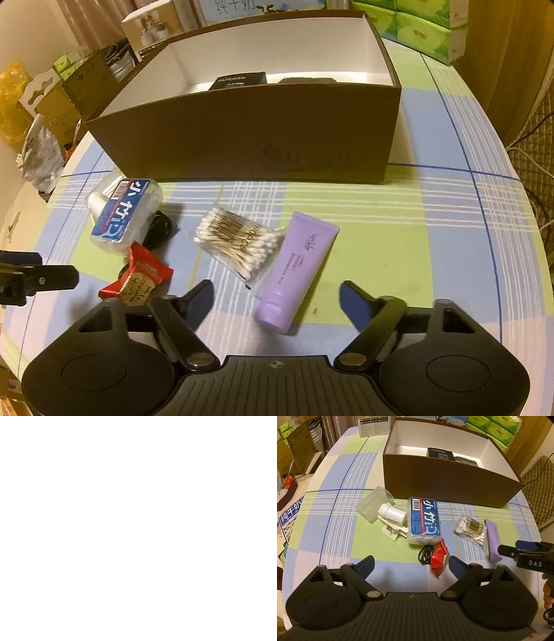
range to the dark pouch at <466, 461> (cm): 35.7
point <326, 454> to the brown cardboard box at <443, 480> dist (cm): 162.8
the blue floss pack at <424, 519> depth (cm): 21.3
